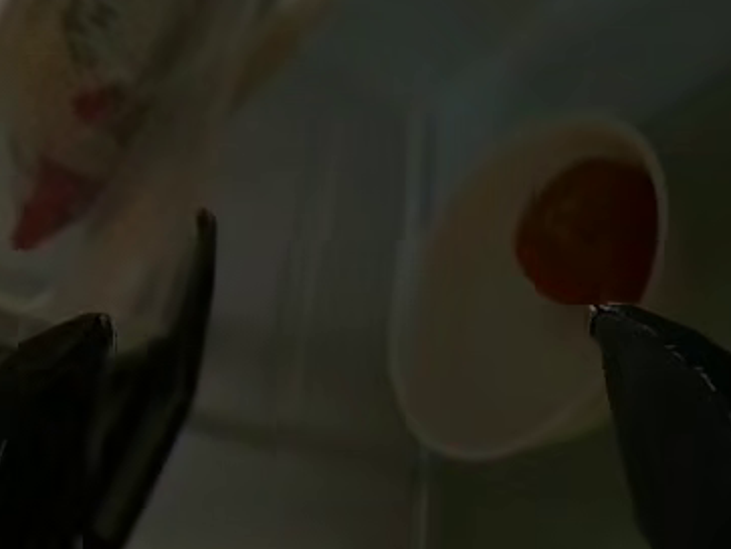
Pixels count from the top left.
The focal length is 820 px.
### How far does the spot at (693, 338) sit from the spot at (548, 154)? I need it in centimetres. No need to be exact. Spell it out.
thirty centimetres

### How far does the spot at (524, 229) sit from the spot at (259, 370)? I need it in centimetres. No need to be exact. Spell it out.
fourteen centimetres

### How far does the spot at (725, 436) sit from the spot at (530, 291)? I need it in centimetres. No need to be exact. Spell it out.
thirty centimetres

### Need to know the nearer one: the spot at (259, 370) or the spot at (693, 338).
the spot at (693, 338)

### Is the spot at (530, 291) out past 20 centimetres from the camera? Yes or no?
yes

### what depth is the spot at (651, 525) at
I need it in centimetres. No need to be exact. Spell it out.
ten centimetres

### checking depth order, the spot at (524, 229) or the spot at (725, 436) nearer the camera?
the spot at (725, 436)

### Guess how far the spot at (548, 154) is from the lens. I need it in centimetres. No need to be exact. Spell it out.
thirty-eight centimetres

